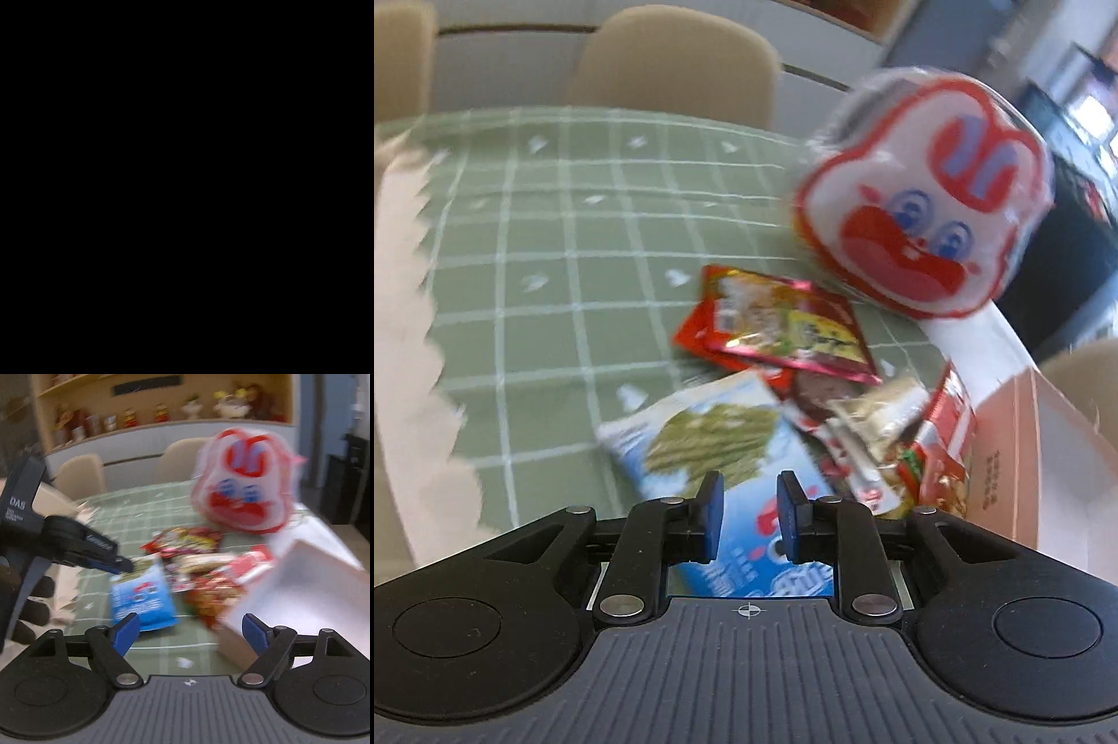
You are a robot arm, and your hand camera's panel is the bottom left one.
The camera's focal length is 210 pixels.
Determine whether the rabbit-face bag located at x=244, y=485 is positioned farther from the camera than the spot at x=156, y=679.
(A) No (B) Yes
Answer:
B
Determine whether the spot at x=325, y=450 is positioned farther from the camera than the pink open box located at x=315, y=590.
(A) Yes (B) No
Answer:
A
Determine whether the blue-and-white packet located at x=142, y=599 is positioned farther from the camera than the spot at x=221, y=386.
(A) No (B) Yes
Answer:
A
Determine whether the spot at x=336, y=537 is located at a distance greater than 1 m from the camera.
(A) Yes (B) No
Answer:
A
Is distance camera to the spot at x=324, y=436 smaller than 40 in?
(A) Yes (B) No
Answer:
B
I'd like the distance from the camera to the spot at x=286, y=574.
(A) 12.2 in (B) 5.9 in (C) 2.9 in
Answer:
A
